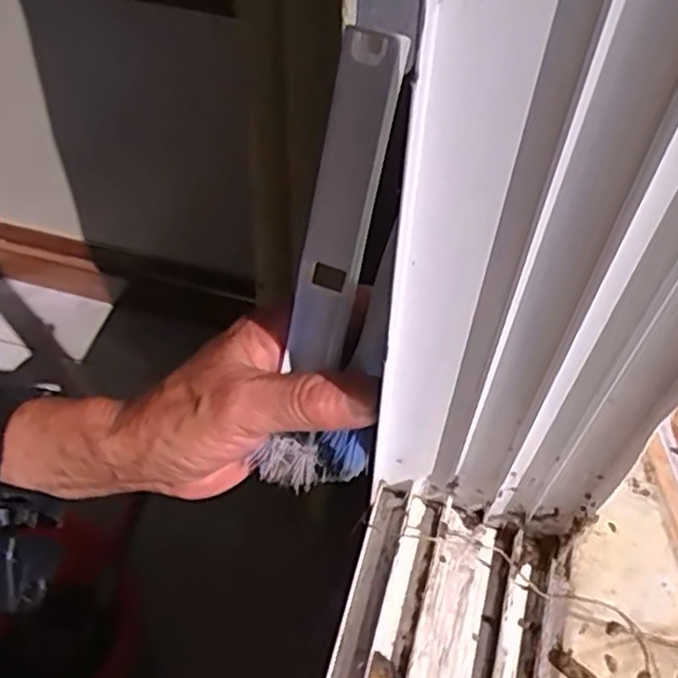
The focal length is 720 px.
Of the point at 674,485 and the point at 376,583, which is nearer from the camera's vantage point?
the point at 376,583

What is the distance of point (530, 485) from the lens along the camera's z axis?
0.26 meters

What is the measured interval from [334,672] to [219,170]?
41.34 inches

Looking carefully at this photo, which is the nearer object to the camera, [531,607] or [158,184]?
[531,607]

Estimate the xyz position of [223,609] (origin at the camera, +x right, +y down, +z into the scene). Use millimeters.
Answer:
(-209, 490, 1302)

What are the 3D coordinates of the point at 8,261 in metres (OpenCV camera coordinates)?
(-0.699, -0.164, 1.553)

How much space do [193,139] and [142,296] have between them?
1.260ft

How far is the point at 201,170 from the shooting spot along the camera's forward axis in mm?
1231

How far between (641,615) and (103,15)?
45.89 inches

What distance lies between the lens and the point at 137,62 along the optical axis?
116.8 centimetres

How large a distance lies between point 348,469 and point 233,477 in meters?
0.06

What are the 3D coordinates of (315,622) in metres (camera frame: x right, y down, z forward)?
(-0.043, 0.524, 1.321)

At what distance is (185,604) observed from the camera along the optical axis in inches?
50.86

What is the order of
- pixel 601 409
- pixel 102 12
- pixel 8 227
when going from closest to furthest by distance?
pixel 601 409
pixel 102 12
pixel 8 227

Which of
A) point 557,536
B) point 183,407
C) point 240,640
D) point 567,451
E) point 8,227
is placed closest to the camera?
point 567,451

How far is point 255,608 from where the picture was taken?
4.331 ft

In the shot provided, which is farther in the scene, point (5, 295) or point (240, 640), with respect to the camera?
point (5, 295)

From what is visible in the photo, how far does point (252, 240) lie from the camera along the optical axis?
49.70 inches

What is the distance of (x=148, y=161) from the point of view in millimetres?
1279

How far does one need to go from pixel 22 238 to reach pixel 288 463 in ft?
4.42

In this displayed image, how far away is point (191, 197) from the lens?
50.40 inches

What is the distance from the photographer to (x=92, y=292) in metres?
1.52

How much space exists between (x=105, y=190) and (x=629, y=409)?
4.259ft
